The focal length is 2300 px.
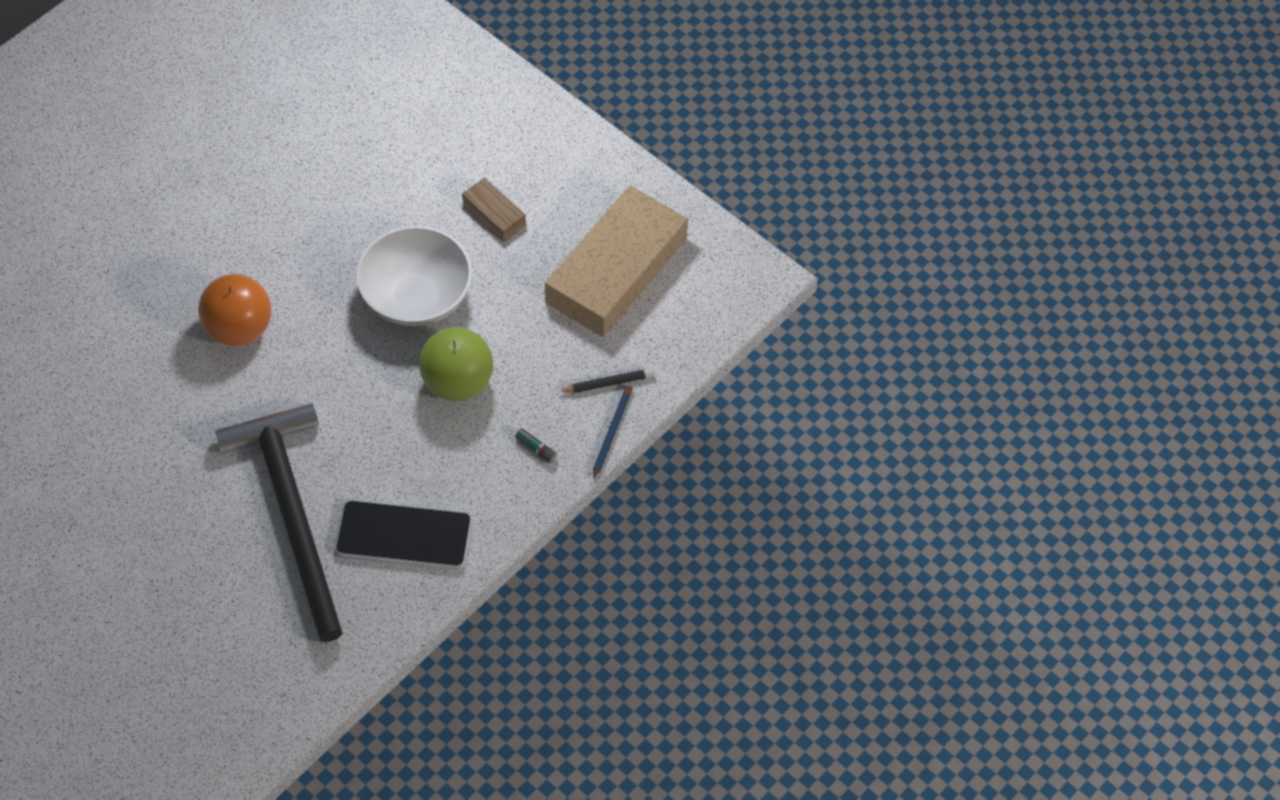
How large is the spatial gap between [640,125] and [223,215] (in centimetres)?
105.1

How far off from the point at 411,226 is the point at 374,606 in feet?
1.500

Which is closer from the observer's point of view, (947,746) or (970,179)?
(947,746)

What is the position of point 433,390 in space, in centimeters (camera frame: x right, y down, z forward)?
(-22.6, -1.0, 251.5)

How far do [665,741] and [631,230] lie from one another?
2.559 ft

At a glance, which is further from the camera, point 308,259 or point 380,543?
point 308,259

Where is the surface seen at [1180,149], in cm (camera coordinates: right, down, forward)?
(84.0, -38.9, 357.7)

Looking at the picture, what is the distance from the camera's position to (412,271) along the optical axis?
2.632 metres

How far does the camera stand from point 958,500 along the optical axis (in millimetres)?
3251

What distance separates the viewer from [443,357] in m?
2.493

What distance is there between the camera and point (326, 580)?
2.419 meters

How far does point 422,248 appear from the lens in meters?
2.628

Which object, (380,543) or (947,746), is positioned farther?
(947,746)

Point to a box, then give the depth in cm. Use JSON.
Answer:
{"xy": [616, 260], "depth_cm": 260.0}

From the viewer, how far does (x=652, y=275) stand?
262.9 centimetres

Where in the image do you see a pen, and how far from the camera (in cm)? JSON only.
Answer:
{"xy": [612, 430], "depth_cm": 252.4}

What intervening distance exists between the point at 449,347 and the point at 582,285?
0.181 metres

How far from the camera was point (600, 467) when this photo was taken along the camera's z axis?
8.209ft

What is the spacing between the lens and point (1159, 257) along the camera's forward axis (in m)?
3.471
